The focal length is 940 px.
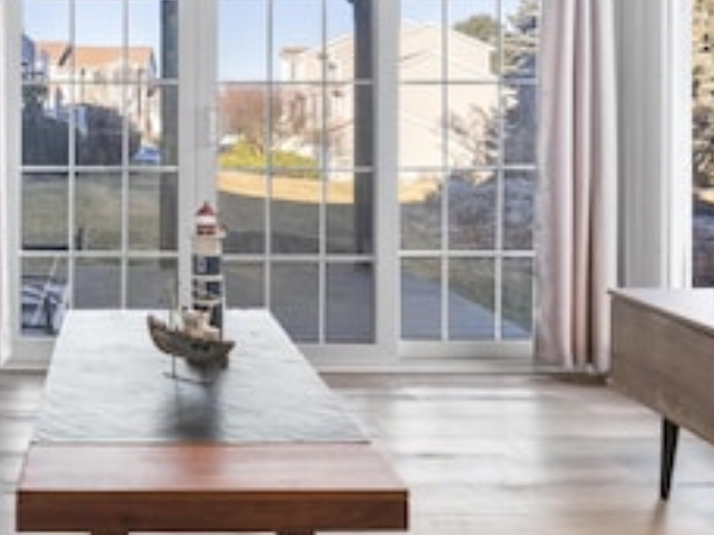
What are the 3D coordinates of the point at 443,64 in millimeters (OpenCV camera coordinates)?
(354, -894, 4263)

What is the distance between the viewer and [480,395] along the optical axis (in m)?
4.01

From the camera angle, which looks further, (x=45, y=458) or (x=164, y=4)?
(x=164, y=4)

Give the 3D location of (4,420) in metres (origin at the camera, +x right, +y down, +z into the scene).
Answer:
(-1.23, 0.55, 3.24)

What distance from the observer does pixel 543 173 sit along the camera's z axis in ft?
13.9

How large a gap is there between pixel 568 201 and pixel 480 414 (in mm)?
1012

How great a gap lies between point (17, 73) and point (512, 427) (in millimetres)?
2328

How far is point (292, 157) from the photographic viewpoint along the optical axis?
413cm

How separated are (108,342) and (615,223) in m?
2.58

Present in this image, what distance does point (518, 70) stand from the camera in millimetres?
4344

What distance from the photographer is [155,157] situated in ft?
13.1

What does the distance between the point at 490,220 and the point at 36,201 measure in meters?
1.98

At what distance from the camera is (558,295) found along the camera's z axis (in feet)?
14.2

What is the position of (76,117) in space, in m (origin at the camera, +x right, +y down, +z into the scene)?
(-1.19, -0.63, 3.88)

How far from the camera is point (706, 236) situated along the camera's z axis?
4.15 m

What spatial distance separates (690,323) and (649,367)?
266 millimetres

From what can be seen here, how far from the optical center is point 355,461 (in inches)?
68.8

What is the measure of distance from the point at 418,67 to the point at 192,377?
7.94 feet

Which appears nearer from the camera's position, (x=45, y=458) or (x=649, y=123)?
(x=45, y=458)

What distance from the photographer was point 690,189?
163 inches
